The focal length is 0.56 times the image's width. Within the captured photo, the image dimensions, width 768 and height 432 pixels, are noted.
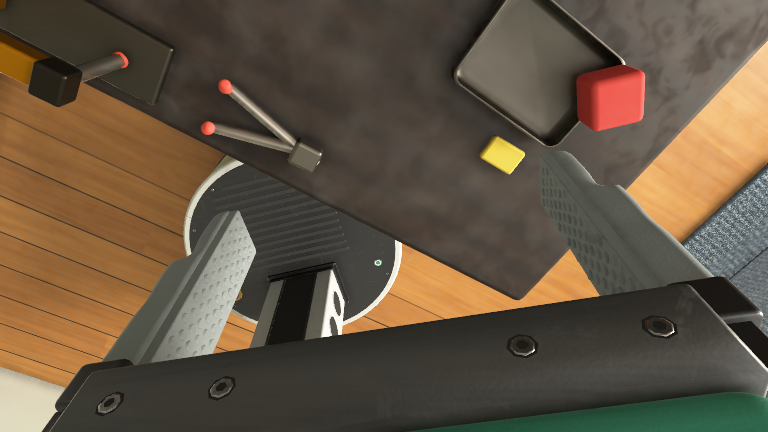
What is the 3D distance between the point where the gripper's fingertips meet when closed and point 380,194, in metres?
0.313

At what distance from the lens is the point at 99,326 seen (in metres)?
1.633

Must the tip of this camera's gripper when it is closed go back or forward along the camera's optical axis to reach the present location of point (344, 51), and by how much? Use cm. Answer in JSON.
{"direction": "forward", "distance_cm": 24.0}

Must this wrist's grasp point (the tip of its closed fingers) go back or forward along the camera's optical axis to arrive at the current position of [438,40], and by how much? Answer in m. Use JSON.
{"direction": "forward", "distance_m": 0.237}

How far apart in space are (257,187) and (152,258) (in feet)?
2.194

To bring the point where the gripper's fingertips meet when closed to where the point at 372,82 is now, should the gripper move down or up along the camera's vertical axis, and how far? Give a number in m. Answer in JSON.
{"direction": "up", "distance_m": 0.124}

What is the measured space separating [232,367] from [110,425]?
0.067 feet

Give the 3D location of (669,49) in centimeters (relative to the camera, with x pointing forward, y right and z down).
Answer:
(41.0, 26.7, -15.6)

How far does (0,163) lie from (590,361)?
173.0 cm

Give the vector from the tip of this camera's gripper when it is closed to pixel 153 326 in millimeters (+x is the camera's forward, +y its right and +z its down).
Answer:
(-52, -61, 32)

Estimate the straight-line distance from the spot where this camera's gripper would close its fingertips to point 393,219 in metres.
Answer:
0.328

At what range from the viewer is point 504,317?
0.247 ft

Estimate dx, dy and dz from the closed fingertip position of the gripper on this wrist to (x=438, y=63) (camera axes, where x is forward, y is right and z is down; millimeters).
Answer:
(247, 49, -139)

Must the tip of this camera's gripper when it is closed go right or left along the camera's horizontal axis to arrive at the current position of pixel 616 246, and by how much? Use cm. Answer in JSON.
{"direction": "right", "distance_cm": 5.4}

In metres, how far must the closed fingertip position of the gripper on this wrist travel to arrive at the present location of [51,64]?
0.284

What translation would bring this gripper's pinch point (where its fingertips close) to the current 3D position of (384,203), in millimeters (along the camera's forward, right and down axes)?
(318, -1, -10)

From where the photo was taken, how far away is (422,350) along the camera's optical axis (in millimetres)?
73

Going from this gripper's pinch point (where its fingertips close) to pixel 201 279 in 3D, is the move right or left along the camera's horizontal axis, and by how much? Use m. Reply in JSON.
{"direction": "left", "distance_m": 0.056}

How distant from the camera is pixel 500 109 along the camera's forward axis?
0.427 metres

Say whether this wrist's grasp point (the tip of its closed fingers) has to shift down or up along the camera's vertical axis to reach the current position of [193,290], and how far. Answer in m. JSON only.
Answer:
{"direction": "down", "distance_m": 0.025}
